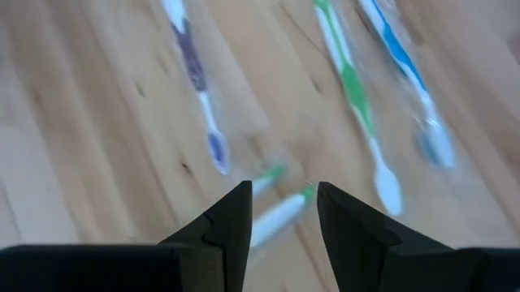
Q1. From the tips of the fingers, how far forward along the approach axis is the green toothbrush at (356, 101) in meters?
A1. 0.10 meters ahead.

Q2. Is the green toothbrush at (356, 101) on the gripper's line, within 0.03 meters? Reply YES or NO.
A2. NO

